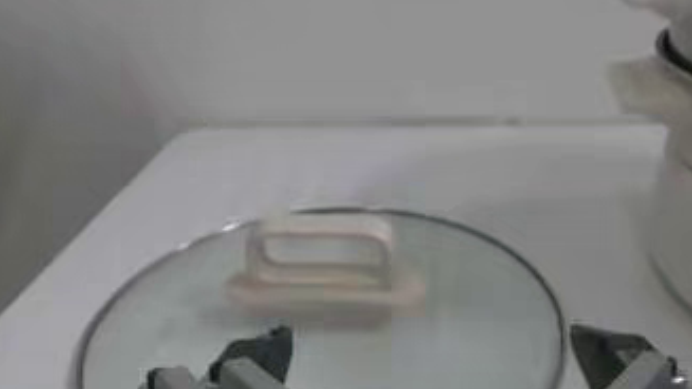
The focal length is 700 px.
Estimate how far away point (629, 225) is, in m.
0.53
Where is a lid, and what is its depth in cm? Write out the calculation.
Position in the image: (430, 332)
Edges: (80, 363), (547, 285)
Apparent size = √((547 - 80)² + (363 - 285)²) = 473 px
Actual size ≈ 28.5 cm
Depth = focal length × actual size / apparent size = 700 × 28.5 / 473 = 42.2 cm
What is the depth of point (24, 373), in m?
0.39
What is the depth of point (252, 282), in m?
0.41
